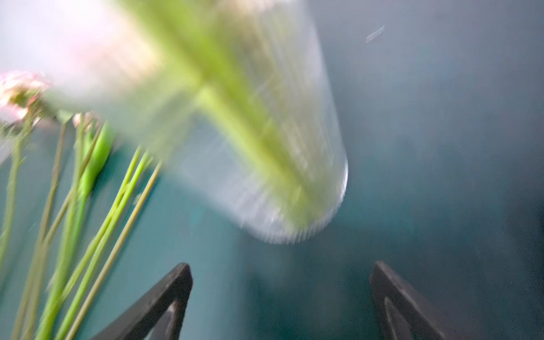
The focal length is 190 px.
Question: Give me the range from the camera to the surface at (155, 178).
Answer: approximately 200 mm

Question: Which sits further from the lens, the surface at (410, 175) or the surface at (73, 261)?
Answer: the surface at (73, 261)

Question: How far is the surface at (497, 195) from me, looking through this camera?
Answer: approximately 100 mm

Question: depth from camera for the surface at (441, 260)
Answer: approximately 96 mm

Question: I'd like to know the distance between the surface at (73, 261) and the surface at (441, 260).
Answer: approximately 294 mm

